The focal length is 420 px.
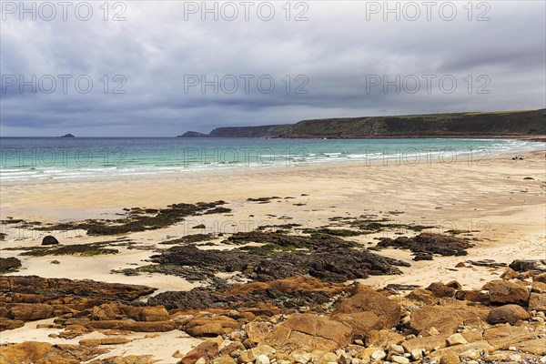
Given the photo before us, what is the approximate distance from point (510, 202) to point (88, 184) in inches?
1149

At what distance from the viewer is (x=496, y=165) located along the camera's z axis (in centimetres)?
4778

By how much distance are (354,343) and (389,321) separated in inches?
39.2

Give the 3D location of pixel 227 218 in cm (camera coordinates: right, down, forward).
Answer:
(-210, 171, 1939)

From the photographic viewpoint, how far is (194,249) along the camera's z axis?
13.0 metres

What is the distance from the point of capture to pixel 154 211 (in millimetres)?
21312

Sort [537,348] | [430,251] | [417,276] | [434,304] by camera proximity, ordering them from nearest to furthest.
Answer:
[537,348] → [434,304] → [417,276] → [430,251]

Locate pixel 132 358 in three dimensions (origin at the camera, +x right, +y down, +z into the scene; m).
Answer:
(-2.05, 2.59, 6.09)

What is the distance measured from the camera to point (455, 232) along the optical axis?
1573 centimetres

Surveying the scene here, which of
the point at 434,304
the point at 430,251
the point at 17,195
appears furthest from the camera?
the point at 17,195

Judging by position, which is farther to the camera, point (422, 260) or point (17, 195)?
point (17, 195)

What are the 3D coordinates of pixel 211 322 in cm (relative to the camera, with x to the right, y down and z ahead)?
(-107, 244, 723)

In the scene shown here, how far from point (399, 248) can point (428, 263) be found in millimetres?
1675

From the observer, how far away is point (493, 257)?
12.1m

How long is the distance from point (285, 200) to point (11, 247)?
552 inches

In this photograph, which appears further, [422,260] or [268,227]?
[268,227]

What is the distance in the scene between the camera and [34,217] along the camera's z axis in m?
19.8

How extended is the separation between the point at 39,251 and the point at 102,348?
8435 millimetres

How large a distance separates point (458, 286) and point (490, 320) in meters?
2.38

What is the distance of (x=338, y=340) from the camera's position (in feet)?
20.1

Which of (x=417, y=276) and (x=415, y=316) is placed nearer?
(x=415, y=316)

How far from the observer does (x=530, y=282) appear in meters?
8.80

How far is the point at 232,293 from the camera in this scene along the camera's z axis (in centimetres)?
928
